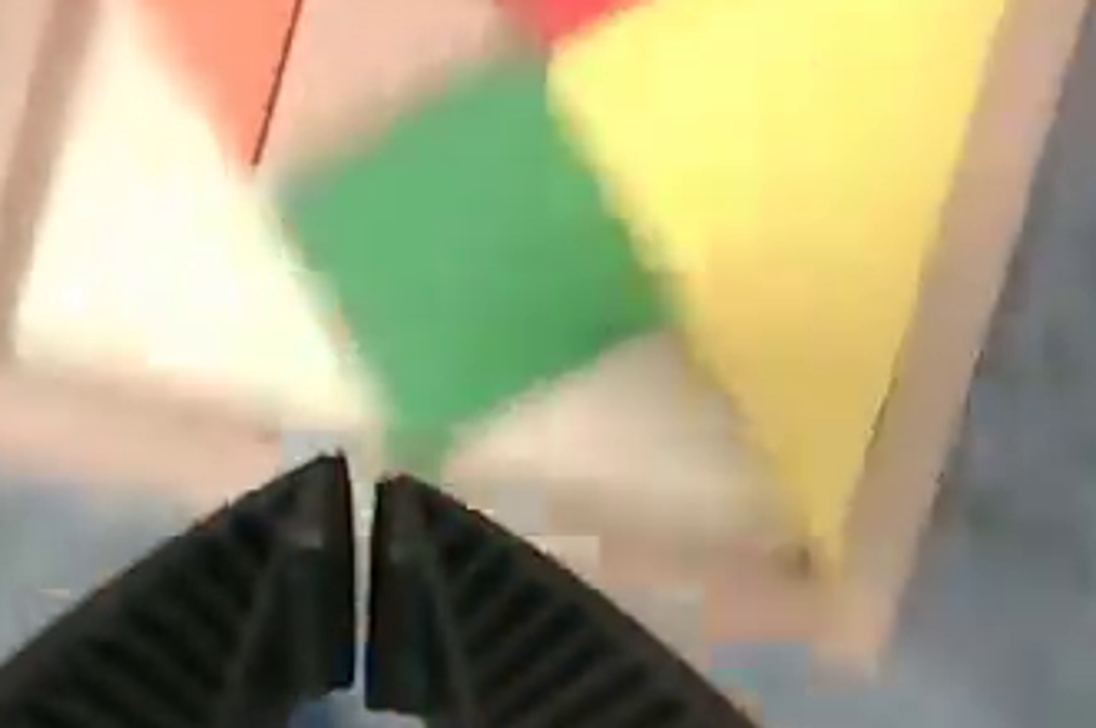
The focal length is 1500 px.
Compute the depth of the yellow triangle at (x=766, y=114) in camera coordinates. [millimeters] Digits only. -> 175
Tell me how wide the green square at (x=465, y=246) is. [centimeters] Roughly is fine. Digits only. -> 3
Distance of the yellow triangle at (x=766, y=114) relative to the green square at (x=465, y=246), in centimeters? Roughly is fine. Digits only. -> 4
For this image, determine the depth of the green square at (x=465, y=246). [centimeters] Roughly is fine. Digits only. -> 17
